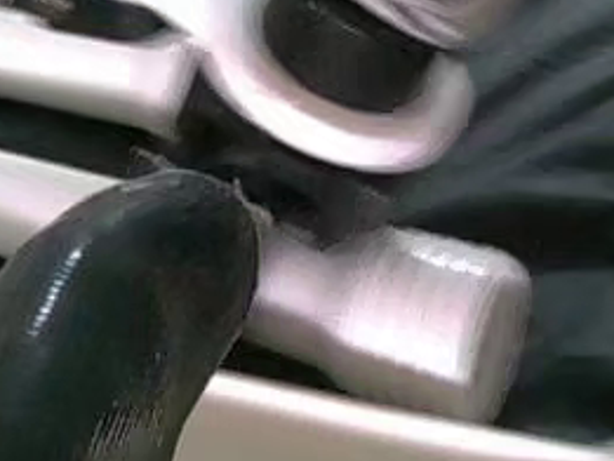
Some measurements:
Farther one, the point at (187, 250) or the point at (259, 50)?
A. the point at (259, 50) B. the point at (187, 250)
A
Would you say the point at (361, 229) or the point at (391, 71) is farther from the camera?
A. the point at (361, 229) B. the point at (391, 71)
A
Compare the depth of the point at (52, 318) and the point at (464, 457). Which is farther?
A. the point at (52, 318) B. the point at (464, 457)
B
